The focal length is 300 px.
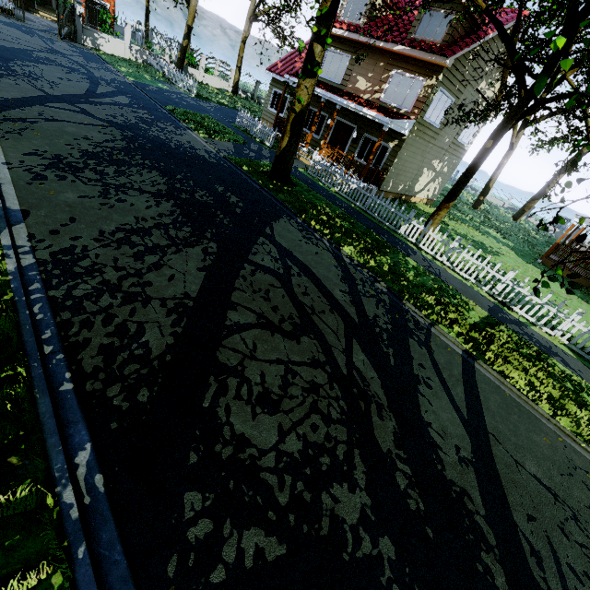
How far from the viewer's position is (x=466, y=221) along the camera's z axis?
21359mm

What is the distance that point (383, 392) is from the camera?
4.64m

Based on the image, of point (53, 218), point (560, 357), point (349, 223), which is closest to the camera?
point (53, 218)

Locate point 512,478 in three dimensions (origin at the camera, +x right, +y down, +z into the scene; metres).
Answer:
(3.10, 2.63, 4.22)

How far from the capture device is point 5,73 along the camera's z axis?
1035 centimetres

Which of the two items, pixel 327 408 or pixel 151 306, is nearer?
pixel 327 408

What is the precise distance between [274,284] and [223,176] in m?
6.07

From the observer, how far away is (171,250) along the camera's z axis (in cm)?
559

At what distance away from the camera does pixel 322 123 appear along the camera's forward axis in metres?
18.2

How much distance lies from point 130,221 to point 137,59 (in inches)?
1149

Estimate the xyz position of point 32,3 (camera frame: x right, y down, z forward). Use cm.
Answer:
(-2423, -2695, 2725)

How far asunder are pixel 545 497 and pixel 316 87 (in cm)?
1821

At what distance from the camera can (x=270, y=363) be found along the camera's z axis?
4.27 m

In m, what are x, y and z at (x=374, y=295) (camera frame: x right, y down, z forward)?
(1.95, 0.01, 7.23)

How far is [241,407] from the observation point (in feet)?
11.7

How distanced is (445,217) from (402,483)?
18.7 meters

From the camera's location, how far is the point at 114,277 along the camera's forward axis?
177 inches

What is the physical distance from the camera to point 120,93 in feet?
47.1

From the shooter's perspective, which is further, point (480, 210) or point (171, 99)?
point (480, 210)

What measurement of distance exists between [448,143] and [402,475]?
772 inches

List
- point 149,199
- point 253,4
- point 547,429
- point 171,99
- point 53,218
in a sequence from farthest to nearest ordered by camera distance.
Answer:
point 253,4 → point 171,99 → point 149,199 → point 547,429 → point 53,218

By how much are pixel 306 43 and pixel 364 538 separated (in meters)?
28.1

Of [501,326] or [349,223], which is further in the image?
[349,223]
